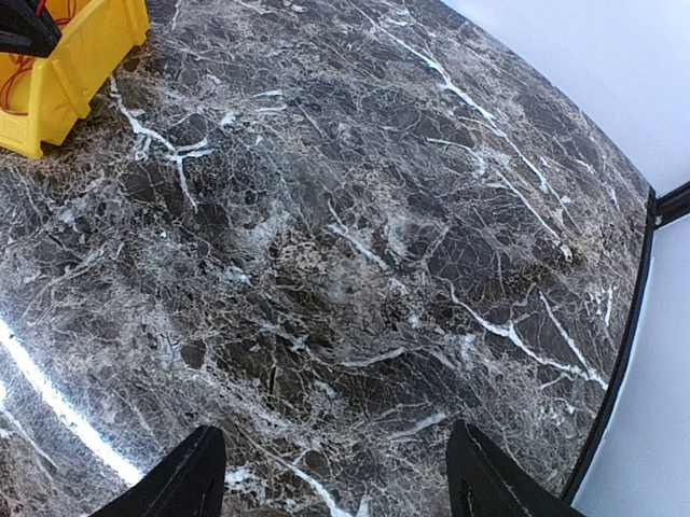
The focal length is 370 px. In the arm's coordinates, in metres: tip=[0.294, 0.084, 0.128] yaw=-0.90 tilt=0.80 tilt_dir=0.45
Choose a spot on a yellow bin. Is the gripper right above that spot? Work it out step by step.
Yellow bin: at (46, 97)
Going straight down, the gripper lands at: (292, 412)
Offset right in the image ≈ -0.179 m
Offset up in the image ≈ 0.178 m
Image right, in the arm's axes = (cos(yaw), sin(yaw)) = (cos(-0.90), sin(-0.90)) = (0.622, -0.783)
Image up, in the arm's axes = (-sin(yaw), cos(yaw)) = (0.783, 0.622)
Move = offset right × image right + offset up × image up = -0.179 × (0.622, -0.783) + 0.178 × (0.783, 0.622) = (0.028, 0.251) m
New position = tip + move = (0.294, 0.084) + (0.028, 0.251) = (0.322, 0.335) m
Length of the move = √(0.028² + 0.251²) = 0.253 m
Lined up (within 0.02 m)? 0.253 ≥ 0.02, so no
